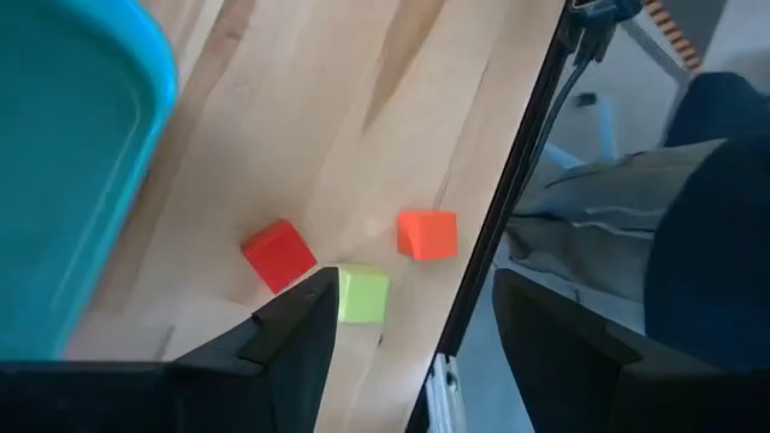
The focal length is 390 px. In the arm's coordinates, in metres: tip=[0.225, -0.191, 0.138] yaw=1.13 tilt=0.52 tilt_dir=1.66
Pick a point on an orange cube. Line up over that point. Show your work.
Orange cube: at (428, 235)
Where the gripper would land: (297, 229)
Error right in the image ≈ 0.080 m
Error up in the image ≈ -0.005 m
Image right, in the arm's axes = (cos(yaw), sin(yaw)) = (cos(1.13), sin(1.13)) = (0.427, 0.904)
Image up, in the arm's axes = (-sin(yaw), cos(yaw)) = (-0.904, 0.427)
Move = error right * image right + error up * image up = 0.080 * (0.427, 0.904) + (-0.005) * (-0.904, 0.427) = (0.039, 0.070) m
Goal = tip + move = (0.225, -0.191) + (0.039, 0.070) = (0.264, -0.121) m
Distance to move = sqrt(0.039^2 + 0.070^2) = 0.080 m
Lined up before the move (within 0.02 m)? 0.080 >= 0.02, so no
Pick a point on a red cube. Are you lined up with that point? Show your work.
Red cube: at (279, 254)
Where the gripper would land: (297, 229)
Error right in the image ≈ -0.016 m
Error up in the image ≈ -0.010 m
Image right, in the arm's axes = (cos(yaw), sin(yaw)) = (cos(1.13), sin(1.13)) = (0.427, 0.904)
Image up, in the arm's axes = (-sin(yaw), cos(yaw)) = (-0.904, 0.427)
Move = error right * image right + error up * image up = -0.016 * (0.427, 0.904) + (-0.010) * (-0.904, 0.427) = (0.002, -0.019) m
Goal = tip + move = (0.225, -0.191) + (0.002, -0.019) = (0.227, -0.210) m
Distance to move = sqrt(0.002^2 + (-0.019)^2) = 0.019 m
Lined up (within 0.02 m)? 0.019 < 0.02, so yes
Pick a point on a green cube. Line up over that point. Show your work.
Green cube: at (362, 295)
Where the gripper would land: (297, 229)
Error right in the image ≈ 0.032 m
Error up in the image ≈ -0.039 m
Image right, in the arm's axes = (cos(yaw), sin(yaw)) = (cos(1.13), sin(1.13)) = (0.427, 0.904)
Image up, in the arm's axes = (-sin(yaw), cos(yaw)) = (-0.904, 0.427)
Move = error right * image right + error up * image up = 0.032 * (0.427, 0.904) + (-0.039) * (-0.904, 0.427) = (0.049, 0.012) m
Goal = tip + move = (0.225, -0.191) + (0.049, 0.012) = (0.274, -0.179) m
Distance to move = sqrt(0.049^2 + 0.012^2) = 0.050 m
Lined up before the move (within 0.02 m)? 0.050 >= 0.02, so no
